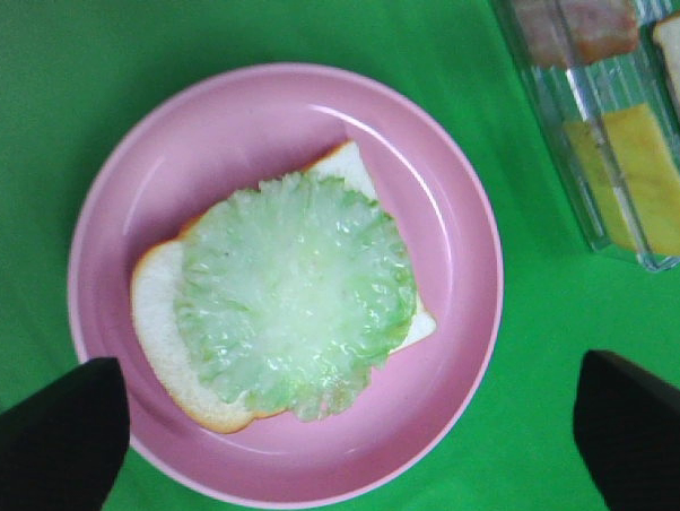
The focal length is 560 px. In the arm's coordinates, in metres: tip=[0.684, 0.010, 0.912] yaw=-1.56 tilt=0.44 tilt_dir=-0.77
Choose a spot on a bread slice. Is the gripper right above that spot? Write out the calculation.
Bread slice: at (158, 270)
Where the gripper would land: (247, 296)
Error right in the picture ≈ -0.039 m
Error up in the picture ≈ 0.012 m
Picture right, in the arm's axes = (cos(yaw), sin(yaw)) = (cos(-1.56), sin(-1.56)) = (0.011, -1.000)
Picture up, in the arm's axes = (-sin(yaw), cos(yaw)) = (1.000, 0.011)
Move = error right × picture right + error up × picture up = -0.039 × (0.011, -1.000) + 0.012 × (1.000, 0.011) = (0.012, 0.039) m
Target = tip + move = (0.684, 0.010) + (0.012, 0.039) = (0.696, 0.049) m
Distance to move = √(0.012² + 0.039²) = 0.041 m
Lined up (within 0.02 m)? 0.041 ≥ 0.02, so no
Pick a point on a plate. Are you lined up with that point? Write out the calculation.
Plate: at (249, 124)
Where the gripper would land: (247, 296)
Error right in the picture ≈ 0.003 m
Error up in the picture ≈ 0.081 m
Picture right, in the arm's axes = (cos(yaw), sin(yaw)) = (cos(-1.56), sin(-1.56)) = (0.011, -1.000)
Picture up, in the arm's axes = (-sin(yaw), cos(yaw)) = (1.000, 0.011)
Move = error right × picture right + error up × picture up = 0.003 × (0.011, -1.000) + 0.081 × (1.000, 0.011) = (0.081, -0.002) m
Target = tip + move = (0.684, 0.010) + (0.081, -0.002) = (0.765, 0.008) m
Distance to move = √(0.081² + (-0.002)²) = 0.081 m
Lined up (within 0.02 m)? 0.081 ≥ 0.02, so no
